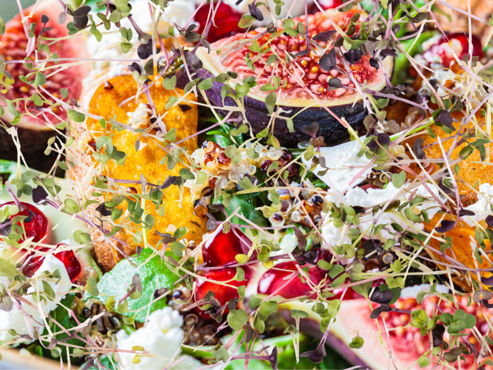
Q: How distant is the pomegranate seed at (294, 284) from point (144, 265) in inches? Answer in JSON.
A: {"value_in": 1}
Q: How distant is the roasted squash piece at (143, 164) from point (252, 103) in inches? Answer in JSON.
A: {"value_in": 1}
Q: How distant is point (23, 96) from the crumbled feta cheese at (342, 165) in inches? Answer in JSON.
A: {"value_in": 3}
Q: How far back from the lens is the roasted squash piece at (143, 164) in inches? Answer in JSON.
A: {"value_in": 4}
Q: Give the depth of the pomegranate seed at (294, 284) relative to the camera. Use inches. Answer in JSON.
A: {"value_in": 4}
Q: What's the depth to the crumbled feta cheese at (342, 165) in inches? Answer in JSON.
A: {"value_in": 3}
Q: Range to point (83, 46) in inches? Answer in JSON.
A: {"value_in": 4}
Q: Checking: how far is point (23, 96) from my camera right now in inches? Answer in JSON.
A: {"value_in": 4}
